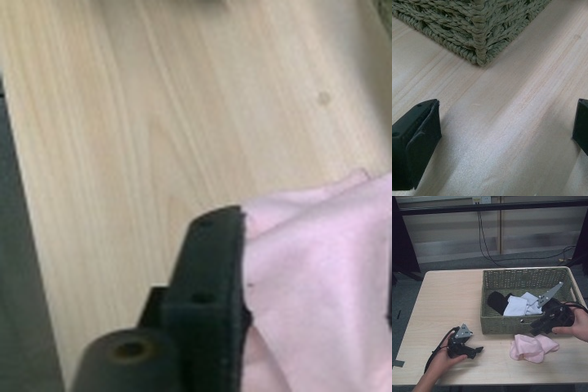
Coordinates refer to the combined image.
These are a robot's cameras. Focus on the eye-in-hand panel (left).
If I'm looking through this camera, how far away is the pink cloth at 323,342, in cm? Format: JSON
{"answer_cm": 20.3}

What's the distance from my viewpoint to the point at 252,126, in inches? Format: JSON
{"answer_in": 10.6}

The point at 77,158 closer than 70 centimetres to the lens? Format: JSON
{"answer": true}

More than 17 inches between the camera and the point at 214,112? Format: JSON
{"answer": false}

